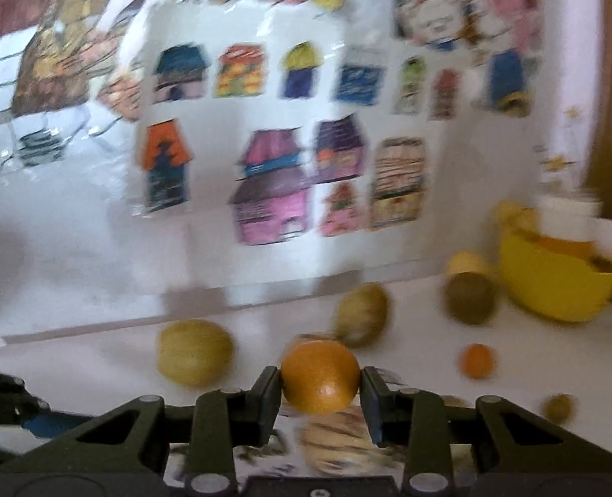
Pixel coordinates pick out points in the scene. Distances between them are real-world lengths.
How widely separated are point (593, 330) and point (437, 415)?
17.36 inches

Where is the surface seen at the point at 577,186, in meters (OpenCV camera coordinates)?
(0.326, -0.084, 0.359)

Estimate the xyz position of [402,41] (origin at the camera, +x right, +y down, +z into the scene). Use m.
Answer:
(0.094, -0.212, 0.326)

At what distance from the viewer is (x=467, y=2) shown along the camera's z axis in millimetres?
337

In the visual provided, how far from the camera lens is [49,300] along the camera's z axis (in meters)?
0.298

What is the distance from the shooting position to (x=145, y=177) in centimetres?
29.6

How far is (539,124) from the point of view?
452 millimetres

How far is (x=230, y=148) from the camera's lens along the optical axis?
1.025 feet

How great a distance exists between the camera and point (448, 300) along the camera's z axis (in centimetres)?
38.7

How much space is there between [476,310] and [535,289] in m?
0.090

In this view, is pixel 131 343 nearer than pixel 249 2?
No

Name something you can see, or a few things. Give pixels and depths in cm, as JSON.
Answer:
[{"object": "yellow bowl", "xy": [560, 282], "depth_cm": 34.2}, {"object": "wall", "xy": [266, 183], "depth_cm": 33.8}]

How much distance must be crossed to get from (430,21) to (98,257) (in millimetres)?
411

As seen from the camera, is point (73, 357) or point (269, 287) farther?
point (269, 287)

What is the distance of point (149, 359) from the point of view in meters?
0.301

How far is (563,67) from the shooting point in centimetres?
42.9

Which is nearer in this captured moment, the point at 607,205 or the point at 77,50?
the point at 77,50

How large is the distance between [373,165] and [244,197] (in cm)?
13.4
